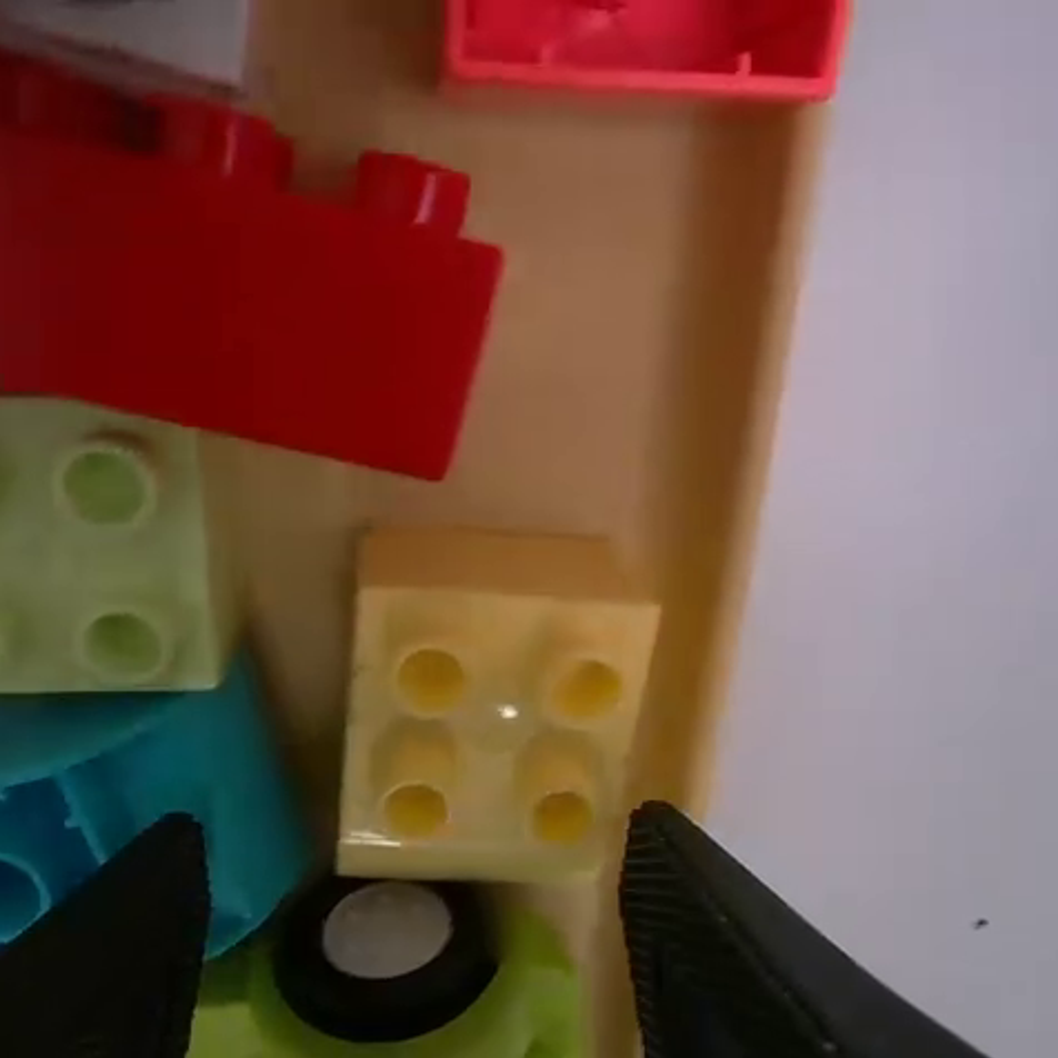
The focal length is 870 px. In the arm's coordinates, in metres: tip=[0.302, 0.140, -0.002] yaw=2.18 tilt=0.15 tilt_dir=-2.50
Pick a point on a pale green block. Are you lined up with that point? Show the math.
Pale green block: pixel (41, 539)
Spot straight below the gripper: (419, 834)
Error right in the image: about -0.037 m
Error up in the image: about 0.037 m
Image right, in the arm's axes = (cos(yaw), sin(yaw)) = (cos(2.18), sin(2.18)) = (-0.572, 0.820)
Image up, in the arm's axes = (-sin(yaw), cos(yaw)) = (-0.820, -0.572)
Move = error right * image right + error up * image up = -0.037 * (-0.572, 0.820) + 0.037 * (-0.820, -0.572) = (-0.009, -0.052) m
Goal = tip + move = (0.302, 0.140) + (-0.009, -0.052) = (0.293, 0.088) m
Length of the move = sqrt((-0.009)^2 + (-0.052)^2) = 0.053 m
Lined up (within 0.02 m)? 0.053 >= 0.02, so no
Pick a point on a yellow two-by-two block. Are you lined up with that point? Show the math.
Yellow two-by-two block: pixel (498, 707)
Spot straight below the gripper: (419, 834)
Error right in the image: about 0.009 m
Error up in the image: about 0.015 m
Image right, in the arm's axes = (cos(yaw), sin(yaw)) = (cos(2.18), sin(2.18)) = (-0.572, 0.820)
Image up, in the arm's axes = (-sin(yaw), cos(yaw)) = (-0.820, -0.572)
Move = error right * image right + error up * image up = 0.009 * (-0.572, 0.820) + 0.015 * (-0.820, -0.572) = (-0.017, -0.001) m
Goal = tip + move = (0.302, 0.140) + (-0.017, -0.001) = (0.285, 0.139) m
Length of the move = sqrt((-0.017)^2 + (-0.001)^2) = 0.017 m
Lined up (within 0.02 m)? 0.017 < 0.02, so yes
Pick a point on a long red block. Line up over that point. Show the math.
Long red block: pixel (130, 247)
Spot straight below the gripper: (419, 834)
Error right in the image: about -0.021 m
Error up in the image: about 0.063 m
Image right, in the arm's axes = (cos(yaw), sin(yaw)) = (cos(2.18), sin(2.18)) = (-0.572, 0.820)
Image up, in the arm's axes = (-sin(yaw), cos(yaw)) = (-0.820, -0.572)
Move = error right * image right + error up * image up = -0.021 * (-0.572, 0.820) + 0.063 * (-0.820, -0.572) = (-0.040, -0.053) m
Goal = tip + move = (0.302, 0.140) + (-0.040, -0.053) = (0.262, 0.087) m
Length of the move = sqrt((-0.040)^2 + (-0.053)^2) = 0.066 m
Lined up already (within 0.02 m)? 0.066 >= 0.02, so no
